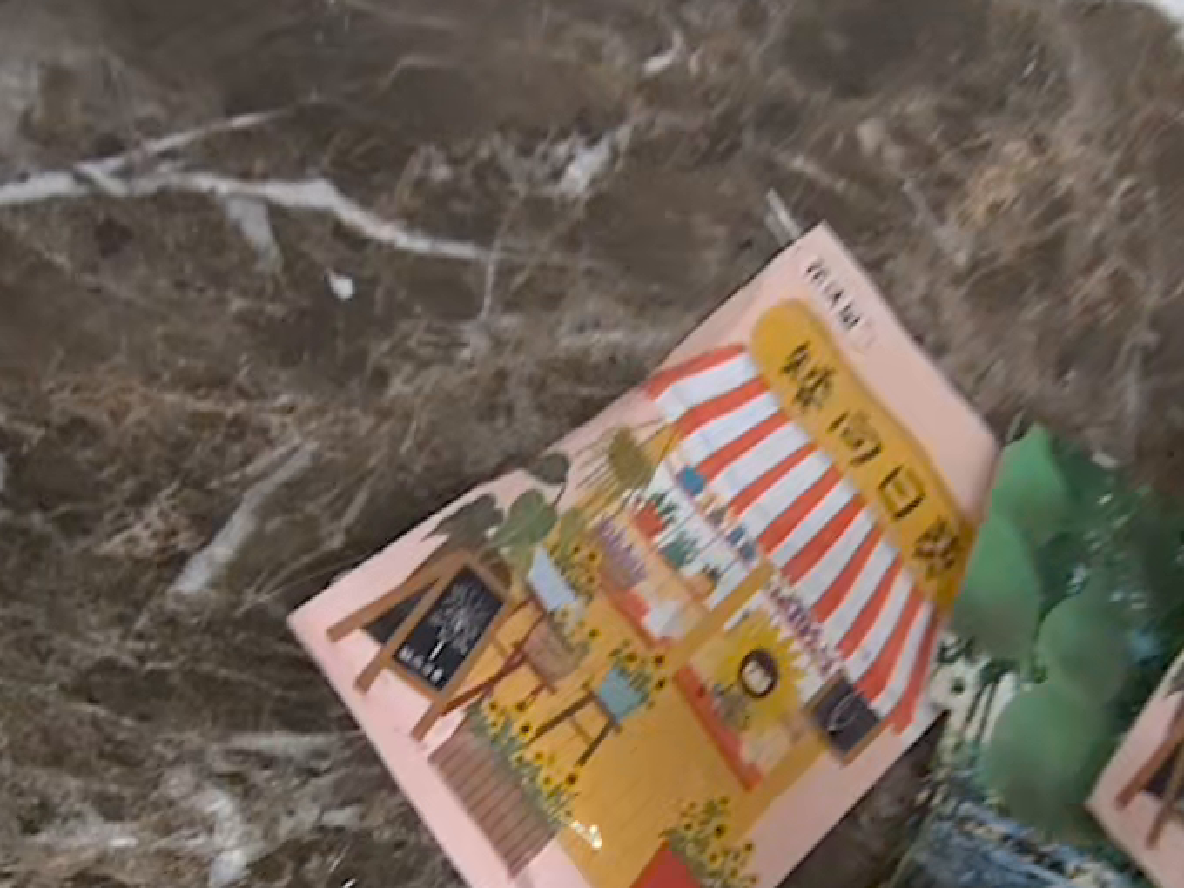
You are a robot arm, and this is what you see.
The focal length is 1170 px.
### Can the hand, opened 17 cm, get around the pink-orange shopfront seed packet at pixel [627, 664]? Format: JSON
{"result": true}

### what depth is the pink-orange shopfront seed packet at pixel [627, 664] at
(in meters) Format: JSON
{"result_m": 0.271}

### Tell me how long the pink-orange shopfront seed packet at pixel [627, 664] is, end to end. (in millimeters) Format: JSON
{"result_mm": 171}

